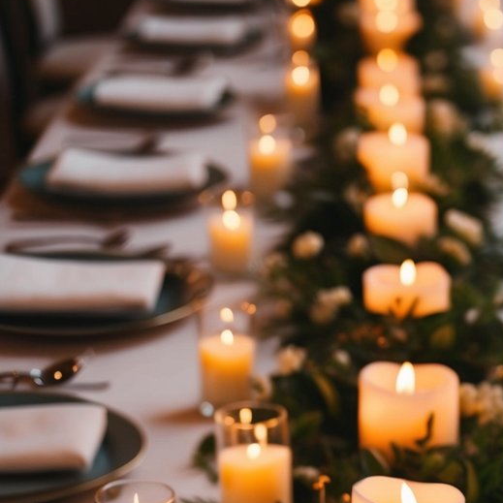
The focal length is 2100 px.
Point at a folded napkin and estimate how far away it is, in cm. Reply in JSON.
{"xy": [126, 172], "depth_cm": 241.7}
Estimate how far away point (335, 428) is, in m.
1.722
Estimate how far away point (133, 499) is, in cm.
149.2
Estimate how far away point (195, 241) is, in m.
2.310
